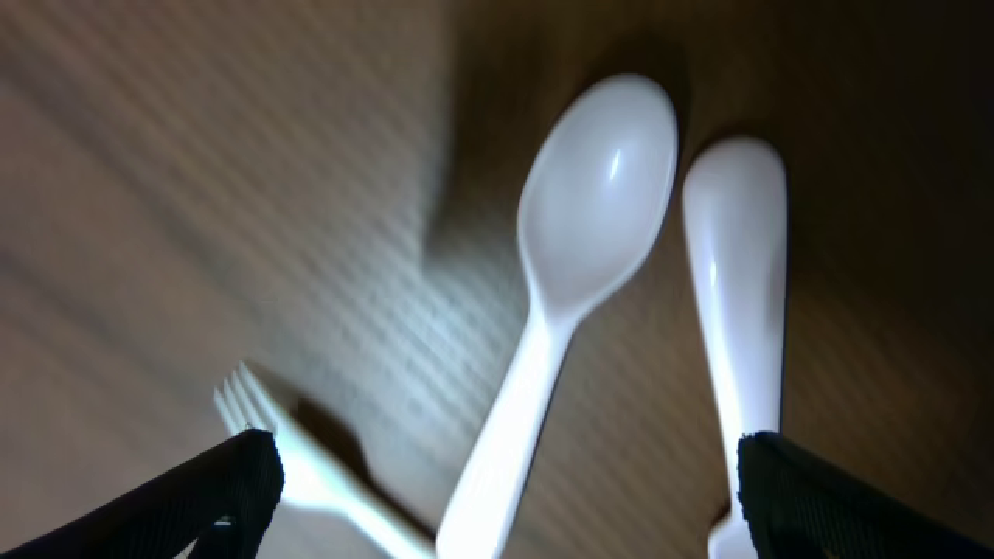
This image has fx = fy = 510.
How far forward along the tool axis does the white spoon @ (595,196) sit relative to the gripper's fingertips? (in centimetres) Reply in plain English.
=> The approach-axis offset between the TCP and the white spoon @ (595,196) is 4.7cm.
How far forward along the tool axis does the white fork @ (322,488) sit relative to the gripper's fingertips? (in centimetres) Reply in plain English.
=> The approach-axis offset between the TCP and the white fork @ (322,488) is 4.9cm.
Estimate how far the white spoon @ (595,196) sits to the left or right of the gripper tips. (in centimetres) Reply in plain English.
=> The sideways correction needed to align the end effector with the white spoon @ (595,196) is 2.3cm to the right.
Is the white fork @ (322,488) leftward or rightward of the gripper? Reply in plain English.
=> With the gripper as reference, the white fork @ (322,488) sits to the left.
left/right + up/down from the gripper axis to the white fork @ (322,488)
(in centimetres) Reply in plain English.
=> Aligning the claw with the white fork @ (322,488) in the gripper's frame takes 5.9cm to the left and 6.4cm down.
